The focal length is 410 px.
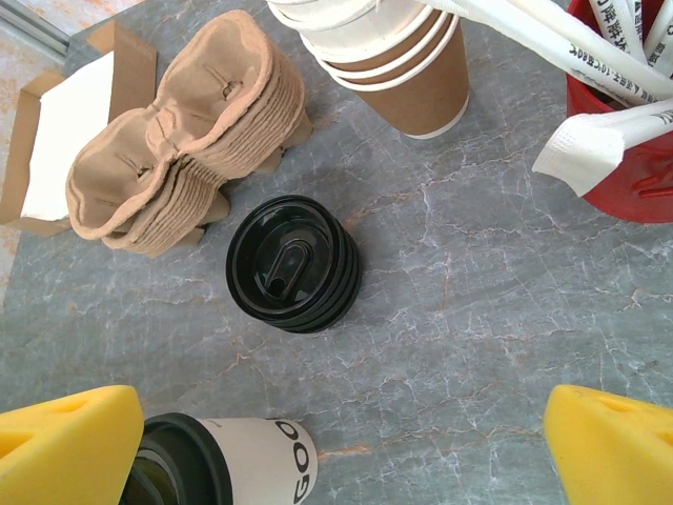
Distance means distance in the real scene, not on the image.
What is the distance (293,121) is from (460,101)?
0.407ft

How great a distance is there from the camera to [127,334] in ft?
1.407

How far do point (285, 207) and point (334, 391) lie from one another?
0.459 ft

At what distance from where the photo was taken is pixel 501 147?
286 mm

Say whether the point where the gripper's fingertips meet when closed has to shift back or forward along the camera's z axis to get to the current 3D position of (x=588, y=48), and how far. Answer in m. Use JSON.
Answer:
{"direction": "forward", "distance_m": 0.055}

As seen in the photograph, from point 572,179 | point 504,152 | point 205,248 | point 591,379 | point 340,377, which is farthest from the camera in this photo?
point 205,248

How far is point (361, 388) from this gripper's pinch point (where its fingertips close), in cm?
21.2

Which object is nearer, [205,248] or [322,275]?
[322,275]

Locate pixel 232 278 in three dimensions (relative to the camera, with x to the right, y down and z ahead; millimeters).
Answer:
(-77, 21, 292)

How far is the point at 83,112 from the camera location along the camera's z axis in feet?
1.655

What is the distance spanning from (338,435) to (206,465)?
11.3 cm

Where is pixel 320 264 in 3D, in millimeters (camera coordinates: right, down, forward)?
(-14, 11, 286)

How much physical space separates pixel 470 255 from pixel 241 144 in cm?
18.4

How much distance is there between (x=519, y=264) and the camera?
0.263 meters

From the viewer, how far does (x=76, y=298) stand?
489 millimetres

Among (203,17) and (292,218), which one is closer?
(292,218)

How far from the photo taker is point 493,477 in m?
0.243

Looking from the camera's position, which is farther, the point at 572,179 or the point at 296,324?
the point at 296,324

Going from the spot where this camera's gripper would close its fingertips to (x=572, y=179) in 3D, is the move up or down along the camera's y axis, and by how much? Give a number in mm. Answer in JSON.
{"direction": "up", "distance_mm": 53}

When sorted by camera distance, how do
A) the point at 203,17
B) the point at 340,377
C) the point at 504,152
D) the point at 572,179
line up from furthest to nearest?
the point at 203,17
the point at 340,377
the point at 504,152
the point at 572,179

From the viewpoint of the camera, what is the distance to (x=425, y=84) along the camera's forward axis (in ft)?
0.791

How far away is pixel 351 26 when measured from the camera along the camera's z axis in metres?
0.192

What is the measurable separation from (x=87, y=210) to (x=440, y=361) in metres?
0.299

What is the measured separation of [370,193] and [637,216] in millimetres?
176

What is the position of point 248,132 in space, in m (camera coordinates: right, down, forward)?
(-0.068, -0.086, 0.302)

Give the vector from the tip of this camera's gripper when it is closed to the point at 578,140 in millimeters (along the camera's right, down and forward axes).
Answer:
(55, -60, 1)

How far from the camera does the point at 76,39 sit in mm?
664
